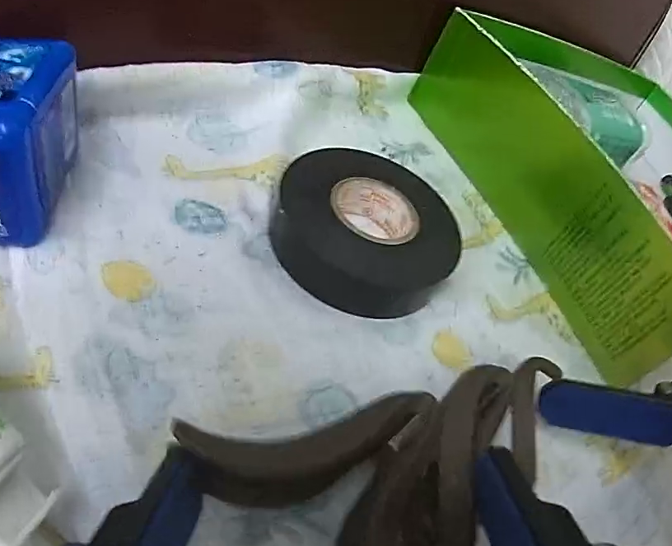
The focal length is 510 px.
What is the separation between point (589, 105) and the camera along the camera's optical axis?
26.8cm

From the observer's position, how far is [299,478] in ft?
0.367

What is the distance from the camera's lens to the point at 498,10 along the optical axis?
26.4 cm

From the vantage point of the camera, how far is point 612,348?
0.670ft

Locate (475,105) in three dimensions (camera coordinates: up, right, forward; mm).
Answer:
(89, 72, 249)

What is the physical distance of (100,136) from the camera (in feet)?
0.631

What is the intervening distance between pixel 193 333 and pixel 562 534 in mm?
118

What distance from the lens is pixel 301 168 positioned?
0.629 feet

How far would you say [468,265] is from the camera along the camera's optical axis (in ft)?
0.713

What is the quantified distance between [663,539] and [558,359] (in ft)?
0.310

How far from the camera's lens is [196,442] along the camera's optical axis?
0.351 feet

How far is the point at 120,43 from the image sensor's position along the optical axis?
0.595 feet

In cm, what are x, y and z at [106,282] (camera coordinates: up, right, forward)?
(-0.2, -7.5, 15.3)

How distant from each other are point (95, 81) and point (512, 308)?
202 mm

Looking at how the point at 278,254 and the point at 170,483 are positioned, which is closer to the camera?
the point at 170,483

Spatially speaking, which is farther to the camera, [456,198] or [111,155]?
[456,198]

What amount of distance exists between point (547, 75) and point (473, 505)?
270mm

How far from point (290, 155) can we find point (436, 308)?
0.093 m

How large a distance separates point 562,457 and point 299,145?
0.569ft

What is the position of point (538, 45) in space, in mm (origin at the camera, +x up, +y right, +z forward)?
(151, 129, 286)

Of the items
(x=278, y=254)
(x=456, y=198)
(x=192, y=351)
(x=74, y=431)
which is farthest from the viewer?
(x=456, y=198)

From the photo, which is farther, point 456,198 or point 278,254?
point 456,198

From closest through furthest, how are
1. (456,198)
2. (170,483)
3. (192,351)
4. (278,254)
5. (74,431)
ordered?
(170,483) → (74,431) → (192,351) → (278,254) → (456,198)
